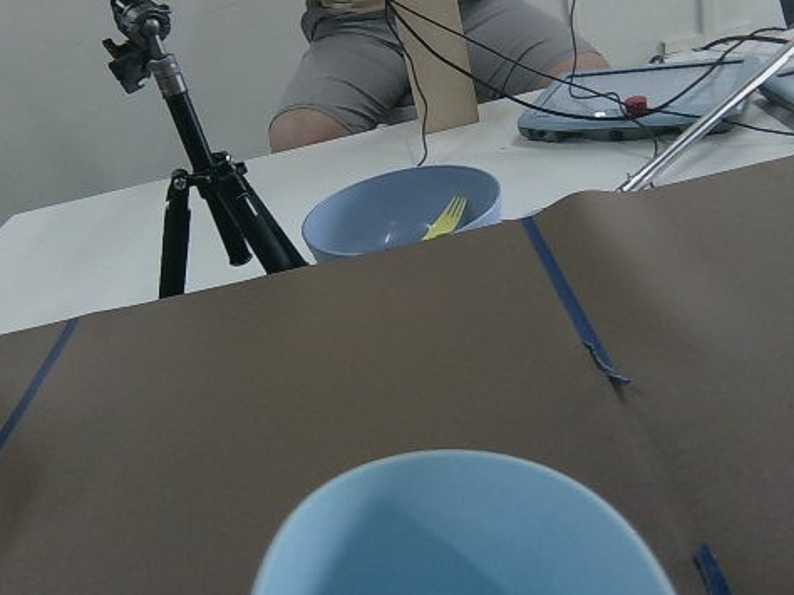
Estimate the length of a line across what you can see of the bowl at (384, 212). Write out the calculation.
Physical size ≈ 19.6 cm
Edges: (301, 231), (499, 184)
Size in pixels = √((499 − 301)² + (231 − 184)²) = 204 px
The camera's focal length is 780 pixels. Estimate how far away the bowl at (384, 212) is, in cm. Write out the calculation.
Depth = focal length × physical size ÷ size in pixels = 780 × 19.6 ÷ 204 = 74.9 cm
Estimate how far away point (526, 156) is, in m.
1.04
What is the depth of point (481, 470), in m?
0.19
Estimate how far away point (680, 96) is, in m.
1.02
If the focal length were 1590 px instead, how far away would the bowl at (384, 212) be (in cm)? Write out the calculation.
Depth = focal length × physical size ÷ size in pixels = 1590 × 19.6 ÷ 204 = 152.8 cm
